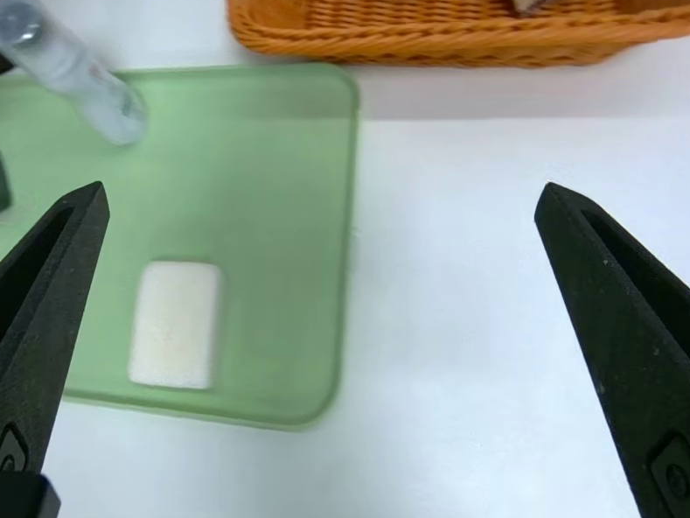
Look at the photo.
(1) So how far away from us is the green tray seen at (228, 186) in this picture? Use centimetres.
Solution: 43.9 centimetres
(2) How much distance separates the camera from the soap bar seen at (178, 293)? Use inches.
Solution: 15.6 inches
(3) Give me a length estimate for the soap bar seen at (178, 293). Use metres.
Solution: 0.085 metres
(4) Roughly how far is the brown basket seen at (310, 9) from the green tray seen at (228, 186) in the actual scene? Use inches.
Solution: 6.2 inches
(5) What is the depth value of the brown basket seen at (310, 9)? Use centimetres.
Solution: 45.5 centimetres
